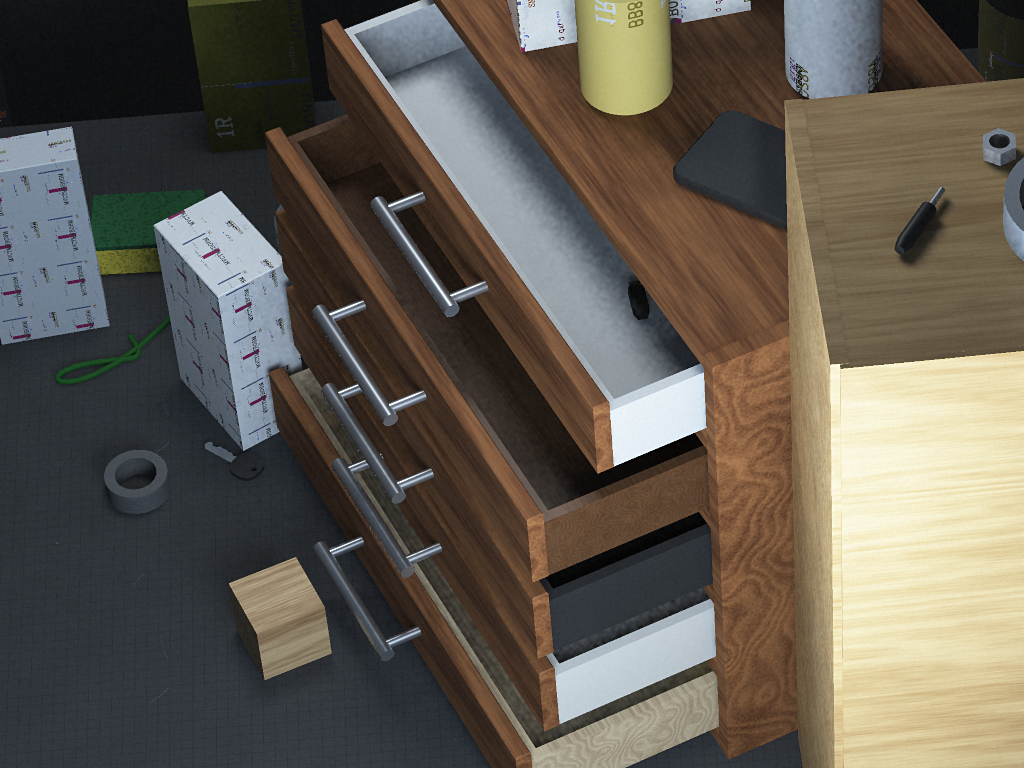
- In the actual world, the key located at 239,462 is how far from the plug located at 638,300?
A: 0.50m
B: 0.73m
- A
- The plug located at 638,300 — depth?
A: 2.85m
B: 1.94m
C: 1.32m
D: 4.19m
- A
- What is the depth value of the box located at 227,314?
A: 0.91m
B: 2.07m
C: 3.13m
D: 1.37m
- C
